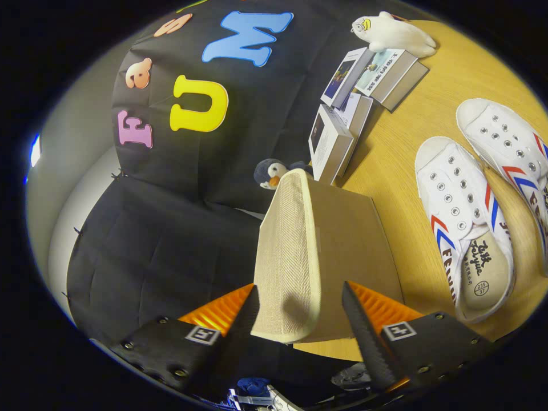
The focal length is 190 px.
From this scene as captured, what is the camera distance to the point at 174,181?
110.5 cm

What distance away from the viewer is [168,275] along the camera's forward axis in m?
0.772

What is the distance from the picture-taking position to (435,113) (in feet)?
0.579

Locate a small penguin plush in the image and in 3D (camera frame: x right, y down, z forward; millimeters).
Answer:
(271, 171), at (-9, -113, 538)

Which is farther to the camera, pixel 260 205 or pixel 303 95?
pixel 260 205

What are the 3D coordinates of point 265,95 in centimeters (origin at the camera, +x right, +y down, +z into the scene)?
(-5.3, -52.9, 66.2)

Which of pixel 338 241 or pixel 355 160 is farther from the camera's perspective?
pixel 355 160

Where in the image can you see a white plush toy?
(394, 31)

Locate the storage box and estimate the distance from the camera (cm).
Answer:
[354,245], 20.8 cm

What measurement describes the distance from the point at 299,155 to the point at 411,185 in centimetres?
69.7

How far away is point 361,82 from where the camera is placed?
31.0 centimetres

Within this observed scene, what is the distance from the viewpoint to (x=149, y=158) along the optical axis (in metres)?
0.965

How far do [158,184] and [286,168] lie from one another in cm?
102.2

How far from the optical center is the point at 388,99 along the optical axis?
262mm

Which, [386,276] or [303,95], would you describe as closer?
[386,276]

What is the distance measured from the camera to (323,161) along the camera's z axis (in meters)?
0.417

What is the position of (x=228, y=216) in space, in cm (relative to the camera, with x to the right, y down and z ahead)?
(-28.6, 7.2, 113.6)

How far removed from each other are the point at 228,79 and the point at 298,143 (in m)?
0.480

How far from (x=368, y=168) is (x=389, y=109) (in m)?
0.163

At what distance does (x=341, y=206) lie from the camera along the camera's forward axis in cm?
25.5

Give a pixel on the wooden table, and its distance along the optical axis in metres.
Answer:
(402, 131), 0.261 metres
